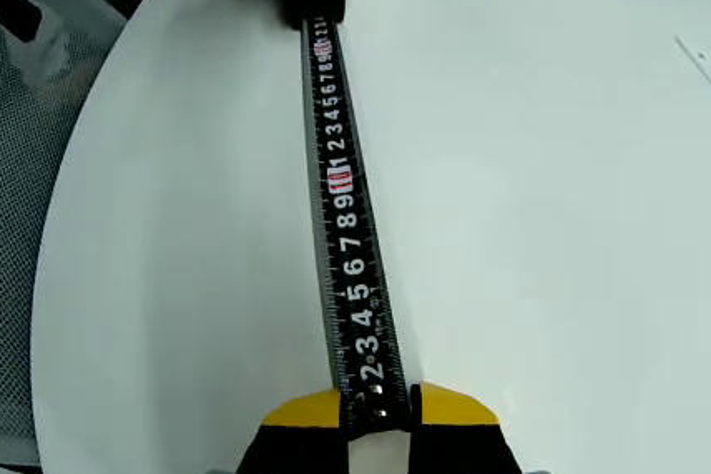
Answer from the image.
Give your best guess for how wide the tape measure is. Report lengths in meters. Number only.
0.024
What's the distance from my viewpoint to the tape measure (meters)? Number only.
0.119
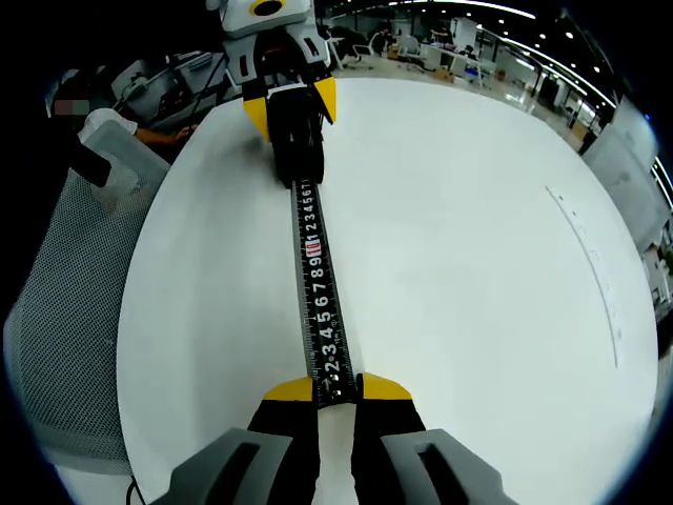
What's the distance from my viewpoint to the tape measure (meters)? Number only.
0.119
